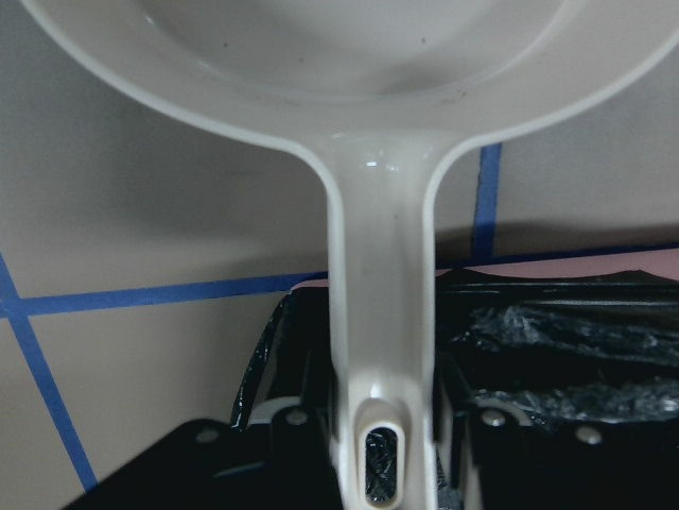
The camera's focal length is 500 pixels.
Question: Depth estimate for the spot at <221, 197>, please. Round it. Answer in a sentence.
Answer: Looking through the camera, the spot at <221, 197> is about 23 centimeters away.

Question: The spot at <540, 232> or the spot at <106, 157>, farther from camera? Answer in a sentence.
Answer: Depth comparison of the spot at <540, 232> and the spot at <106, 157>: the farther is the spot at <540, 232>.

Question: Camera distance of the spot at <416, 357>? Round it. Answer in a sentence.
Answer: The scene depth at the spot at <416, 357> is 15 centimeters.

